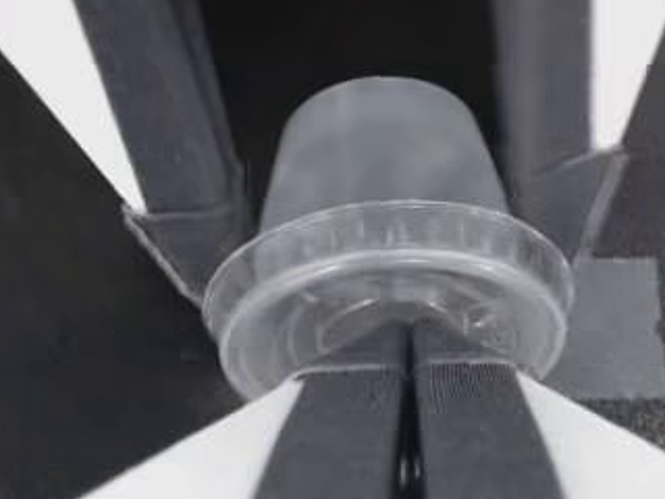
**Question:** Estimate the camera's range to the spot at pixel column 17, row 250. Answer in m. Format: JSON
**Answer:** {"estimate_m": 0.182}

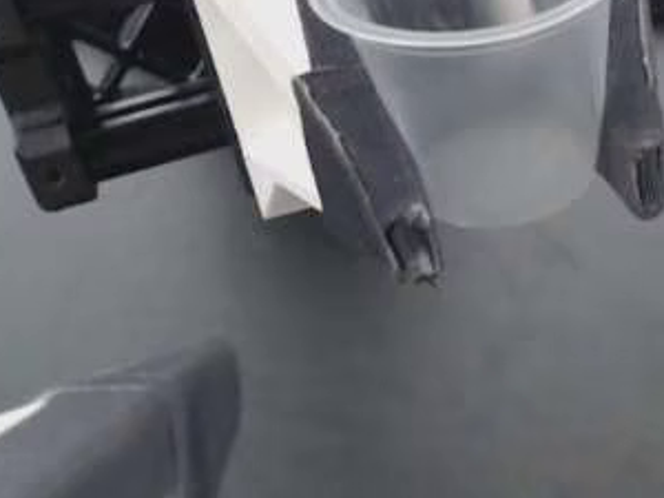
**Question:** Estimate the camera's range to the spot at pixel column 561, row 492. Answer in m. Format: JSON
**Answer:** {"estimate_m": 0.370}

